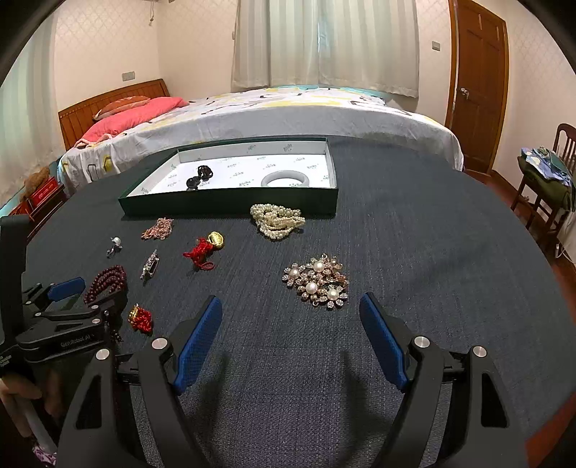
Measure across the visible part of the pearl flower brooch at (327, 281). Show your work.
Real size ≈ 4.2 cm
Opposite edges: (297, 291), (345, 276)
Size in the image = √((345 - 297)² + (291 - 276)²) = 50 px
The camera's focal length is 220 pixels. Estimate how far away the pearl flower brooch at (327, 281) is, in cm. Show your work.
Depth = focal length × real size / size in the image = 220 × 4.2 / 50 = 18.5 cm
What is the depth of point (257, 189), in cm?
23.7
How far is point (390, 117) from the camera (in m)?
0.500
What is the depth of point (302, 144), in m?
0.392
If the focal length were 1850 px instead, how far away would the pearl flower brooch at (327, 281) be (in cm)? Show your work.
Depth = focal length × real size / size in the image = 1850 × 4.2 / 50 = 155.4 cm
